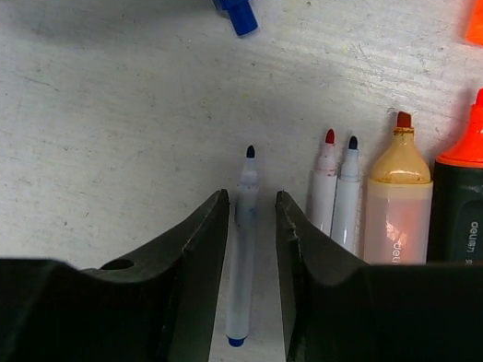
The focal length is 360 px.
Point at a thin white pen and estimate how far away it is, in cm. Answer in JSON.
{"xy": [242, 233], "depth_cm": 15.1}
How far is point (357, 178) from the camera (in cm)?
14.0
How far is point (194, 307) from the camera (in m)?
0.084
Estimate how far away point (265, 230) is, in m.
0.153
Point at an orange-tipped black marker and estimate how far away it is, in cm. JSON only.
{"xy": [474, 173], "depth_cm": 12.5}
